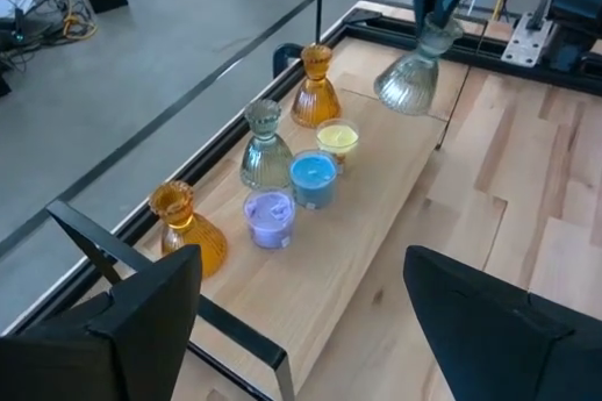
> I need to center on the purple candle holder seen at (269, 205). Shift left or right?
Left.
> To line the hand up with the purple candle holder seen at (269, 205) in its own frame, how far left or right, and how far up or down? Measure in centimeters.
Left by 1.3 cm / down by 8.4 cm.
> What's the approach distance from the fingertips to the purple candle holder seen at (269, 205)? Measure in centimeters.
25.8 cm.
